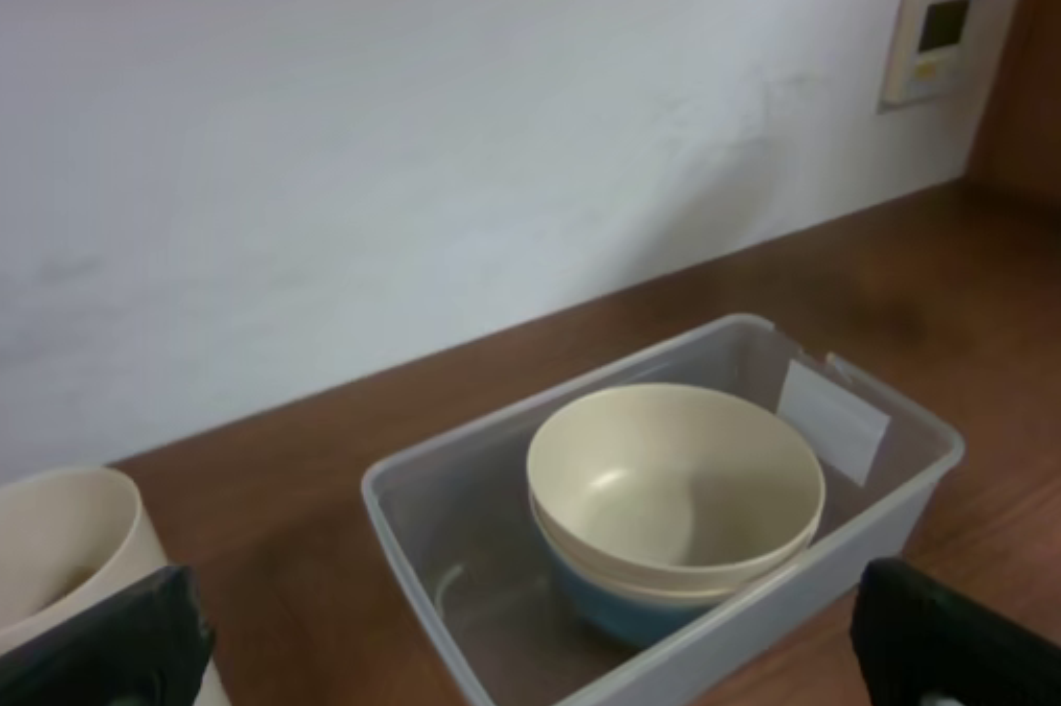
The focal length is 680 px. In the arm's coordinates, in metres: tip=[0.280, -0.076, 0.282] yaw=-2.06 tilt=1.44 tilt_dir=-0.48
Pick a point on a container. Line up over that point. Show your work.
Container: pixel (458, 529)
Going straight down, the gripper lands: below the image
Offset right in the image ~ -0.070 m
Offset up in the image ~ 0.256 m
Image right, in the arm's axes = (cos(yaw), sin(yaw)) = (cos(-2.06), sin(-2.06)) = (-0.470, -0.883)
Image up, in the arm's axes = (-sin(yaw), cos(yaw)) = (0.883, -0.470)
Move = offset right * image right + offset up * image up = -0.070 * (-0.470, -0.883) + 0.256 * (0.883, -0.470) = (0.259, -0.059) m
New position = tip + move = (0.280, -0.076) + (0.259, -0.059) = (0.539, -0.135) m
Distance to move = sqrt(0.259**2 + (-0.059)**2) = 0.266 m
Lined up before moving (within 0.02 m)? 0.266 >= 0.02, so no
